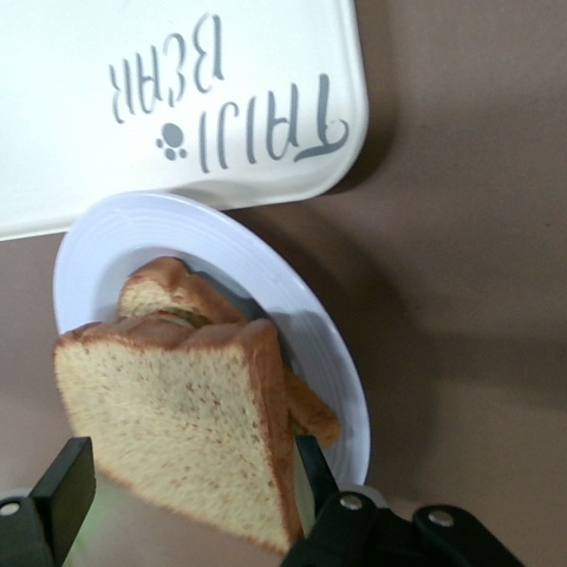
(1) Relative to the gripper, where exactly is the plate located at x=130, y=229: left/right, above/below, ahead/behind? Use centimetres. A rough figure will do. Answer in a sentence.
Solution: I can touch the plate located at x=130, y=229 with my fingertips by moving 4 centimeters left, 8 centimeters up and 9 centimeters forward.
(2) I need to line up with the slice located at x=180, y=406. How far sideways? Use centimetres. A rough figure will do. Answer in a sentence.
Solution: The side-to-side move that centers the gripper on the slice located at x=180, y=406 is 1 centimeter left.
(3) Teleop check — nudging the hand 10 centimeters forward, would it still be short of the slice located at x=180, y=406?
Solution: No
